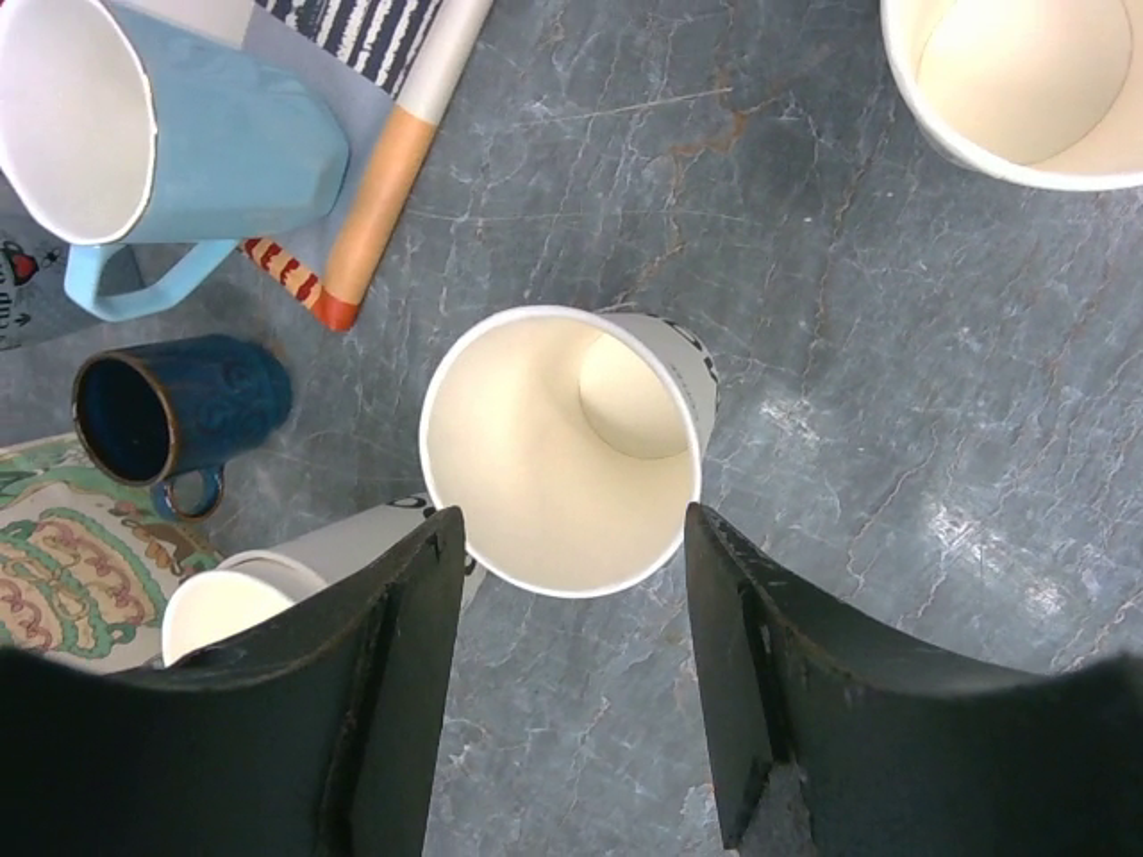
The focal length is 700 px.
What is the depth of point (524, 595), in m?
0.356
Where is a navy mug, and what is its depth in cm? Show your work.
Position in the image: (224, 409)
Endpoints: (116, 478), (228, 337)
Size in the image = sqrt((228 - 116)**2 + (478 - 337)**2) = 180 px
Physical size ~ 8.4 cm
Depth = focal length * physical size / size in the image = 700 * 8.4 / 180 = 32.7 cm
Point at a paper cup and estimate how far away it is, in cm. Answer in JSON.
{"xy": [568, 418], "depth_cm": 29.9}
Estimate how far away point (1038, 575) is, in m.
0.268
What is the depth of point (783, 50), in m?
0.255
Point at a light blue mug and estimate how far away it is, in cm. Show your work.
Position in the image: (211, 124)
Endpoints: (17, 191), (260, 63)
Size in the image = sqrt((260 - 17)**2 + (191 - 63)**2) = 275 px
Physical size ~ 9.9 cm
Depth = focal length * physical size / size in the image = 700 * 9.9 / 275 = 25.2 cm
